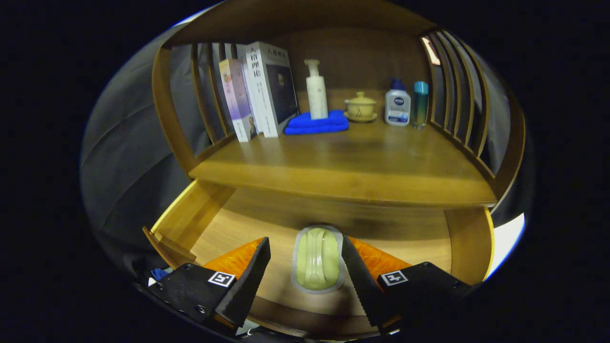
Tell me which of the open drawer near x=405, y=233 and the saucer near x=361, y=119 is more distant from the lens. saucer
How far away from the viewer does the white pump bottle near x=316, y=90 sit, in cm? 31
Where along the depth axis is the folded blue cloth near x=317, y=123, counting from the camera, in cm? 31
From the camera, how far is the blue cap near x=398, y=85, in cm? 25
